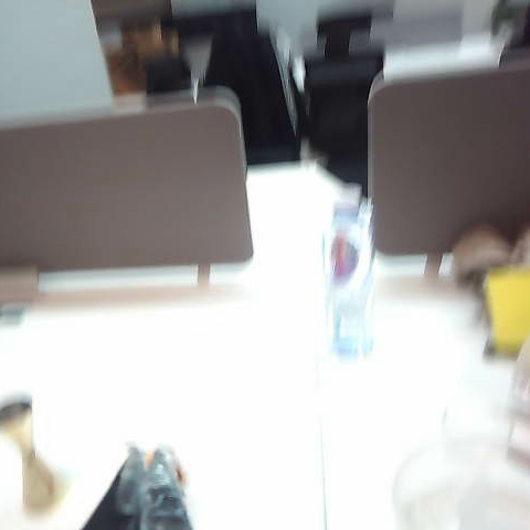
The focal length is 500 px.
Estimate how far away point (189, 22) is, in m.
2.581
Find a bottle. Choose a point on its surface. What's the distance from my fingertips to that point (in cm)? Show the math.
Where the fingertips would meet: pixel (149, 458), depth ~ 9.6 cm
Bottle: pixel (348, 242), depth ~ 60.3 cm
Forward = object depth - fingertip depth = 60.3 - 9.6 = 50.7 cm
Right of the fingertips ~ 19.1 cm
Down from the fingertips ~ -6.2 cm
Straight-line distance = sqrt(forward**2 + right**2 + down**2) = sqrt(50.7**2 + 19.1**2 + (-6.2)**2) = 54.5 cm
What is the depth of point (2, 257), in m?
0.986
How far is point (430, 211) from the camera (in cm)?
78.6
